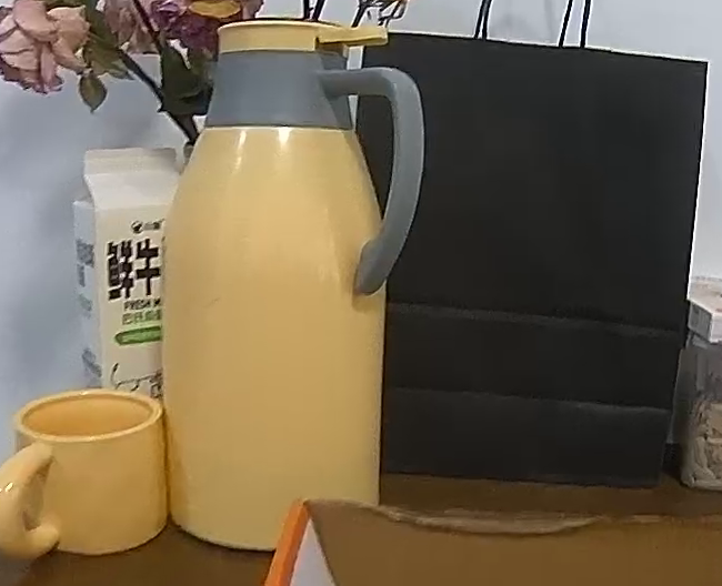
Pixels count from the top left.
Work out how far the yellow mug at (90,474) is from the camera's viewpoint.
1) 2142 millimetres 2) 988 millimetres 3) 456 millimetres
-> 3
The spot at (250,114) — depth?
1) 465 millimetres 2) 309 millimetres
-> 1
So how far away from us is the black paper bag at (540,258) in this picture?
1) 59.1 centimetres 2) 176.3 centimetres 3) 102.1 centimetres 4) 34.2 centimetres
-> 1
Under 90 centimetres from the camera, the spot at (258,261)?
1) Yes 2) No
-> 1
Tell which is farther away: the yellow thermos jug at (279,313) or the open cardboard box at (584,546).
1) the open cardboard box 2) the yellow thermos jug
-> 2
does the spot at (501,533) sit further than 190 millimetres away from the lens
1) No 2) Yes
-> 2
